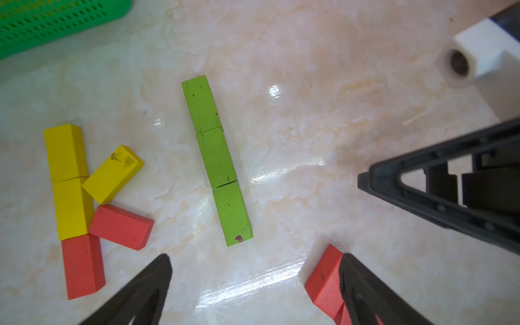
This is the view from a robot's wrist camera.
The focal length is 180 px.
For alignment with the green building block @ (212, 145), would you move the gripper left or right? Confirmed: left.
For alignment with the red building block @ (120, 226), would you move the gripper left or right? Confirmed: left.
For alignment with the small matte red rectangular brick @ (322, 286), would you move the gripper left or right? Confirmed: right.
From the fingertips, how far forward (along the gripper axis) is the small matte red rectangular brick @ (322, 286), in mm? Something like 57 millimeters.
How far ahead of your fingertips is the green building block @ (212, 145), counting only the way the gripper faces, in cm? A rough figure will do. 13 centimeters or so.
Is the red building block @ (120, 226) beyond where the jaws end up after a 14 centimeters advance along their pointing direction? no
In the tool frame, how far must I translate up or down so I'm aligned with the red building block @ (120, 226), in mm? Shift 67 millimeters down.
